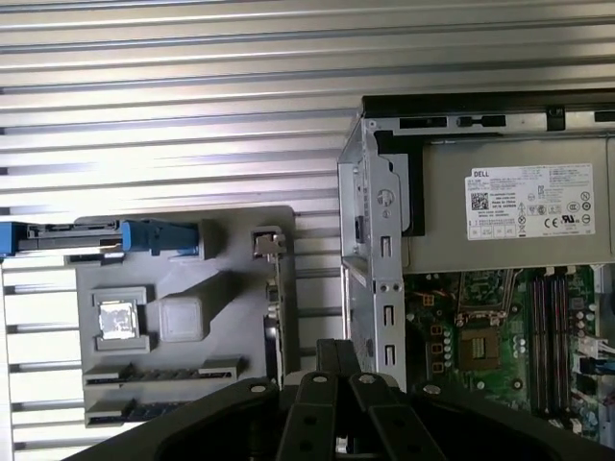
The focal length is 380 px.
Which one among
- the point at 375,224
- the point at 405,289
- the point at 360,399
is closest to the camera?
the point at 360,399

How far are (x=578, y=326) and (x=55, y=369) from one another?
519mm

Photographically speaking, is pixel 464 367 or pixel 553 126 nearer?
pixel 553 126

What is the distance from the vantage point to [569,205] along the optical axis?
0.224 m

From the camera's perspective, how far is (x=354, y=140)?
10.80 inches

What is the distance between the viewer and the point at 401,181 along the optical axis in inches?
8.21

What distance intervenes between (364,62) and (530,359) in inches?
13.19

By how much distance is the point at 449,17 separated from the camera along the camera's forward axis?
0.371 m

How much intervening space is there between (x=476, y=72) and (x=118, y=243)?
356 mm

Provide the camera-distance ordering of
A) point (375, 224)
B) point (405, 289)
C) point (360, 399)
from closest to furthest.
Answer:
point (360, 399) < point (375, 224) < point (405, 289)

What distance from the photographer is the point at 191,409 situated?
95 millimetres

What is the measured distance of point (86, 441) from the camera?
38.2cm

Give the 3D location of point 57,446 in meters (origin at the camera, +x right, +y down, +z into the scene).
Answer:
(-0.256, 0.215, 0.382)

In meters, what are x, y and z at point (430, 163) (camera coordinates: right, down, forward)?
(0.071, -0.041, 0.222)

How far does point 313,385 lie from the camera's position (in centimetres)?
10.8

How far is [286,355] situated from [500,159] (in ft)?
0.861

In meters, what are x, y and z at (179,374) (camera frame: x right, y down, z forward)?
(-0.124, 0.134, 0.363)

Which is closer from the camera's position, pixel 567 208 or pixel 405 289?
pixel 567 208

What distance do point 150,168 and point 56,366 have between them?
222 millimetres

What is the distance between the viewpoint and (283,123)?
37.4 centimetres

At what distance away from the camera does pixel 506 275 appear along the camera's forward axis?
347 mm

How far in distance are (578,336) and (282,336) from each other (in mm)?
290
